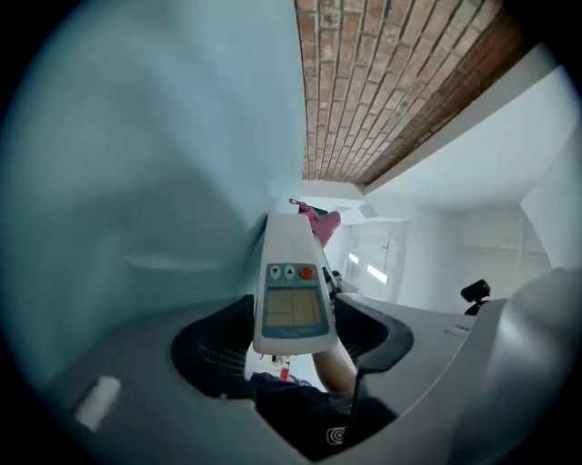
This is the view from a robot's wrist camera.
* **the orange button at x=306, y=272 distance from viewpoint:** 9.8 centimetres.
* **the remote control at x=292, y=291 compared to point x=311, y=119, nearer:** The remote control at x=292, y=291.
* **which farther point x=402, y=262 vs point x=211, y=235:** Point x=402, y=262.
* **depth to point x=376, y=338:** 4.9 centimetres.
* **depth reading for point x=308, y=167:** 114.9 centimetres.
